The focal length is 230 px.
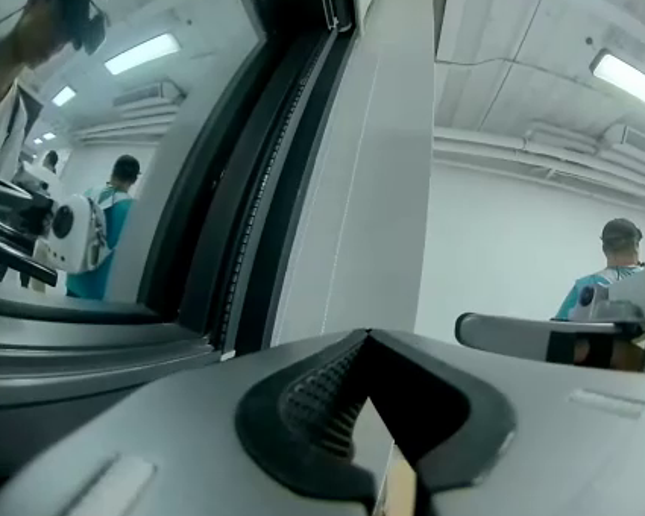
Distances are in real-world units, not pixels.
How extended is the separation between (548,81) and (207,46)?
9.166 ft

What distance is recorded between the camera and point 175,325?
33.6cm

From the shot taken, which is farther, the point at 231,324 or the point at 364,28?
the point at 364,28

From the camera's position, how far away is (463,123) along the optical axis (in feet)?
5.555

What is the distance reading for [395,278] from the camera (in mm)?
359

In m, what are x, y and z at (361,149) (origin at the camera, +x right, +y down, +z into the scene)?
(0.073, -0.214, 0.414)

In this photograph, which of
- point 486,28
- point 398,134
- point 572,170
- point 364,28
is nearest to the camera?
point 398,134

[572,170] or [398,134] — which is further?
[572,170]

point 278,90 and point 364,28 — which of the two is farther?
point 364,28

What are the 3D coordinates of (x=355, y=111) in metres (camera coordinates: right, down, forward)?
(0.063, -0.320, 0.434)

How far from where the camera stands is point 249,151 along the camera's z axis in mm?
368

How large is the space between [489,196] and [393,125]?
1999mm

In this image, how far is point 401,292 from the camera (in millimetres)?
353

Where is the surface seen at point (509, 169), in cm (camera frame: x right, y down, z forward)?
(181.9, -83.8, 166.4)

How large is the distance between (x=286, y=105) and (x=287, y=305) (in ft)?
1.192

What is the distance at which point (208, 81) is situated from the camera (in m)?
0.511

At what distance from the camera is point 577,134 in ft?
3.665

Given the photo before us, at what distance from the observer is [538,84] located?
0.945m

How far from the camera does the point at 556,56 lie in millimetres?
669

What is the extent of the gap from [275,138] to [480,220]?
207.0cm

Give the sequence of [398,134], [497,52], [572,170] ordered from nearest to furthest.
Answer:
[398,134] < [497,52] < [572,170]

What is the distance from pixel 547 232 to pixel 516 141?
0.991 metres

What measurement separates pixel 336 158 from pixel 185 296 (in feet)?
1.179
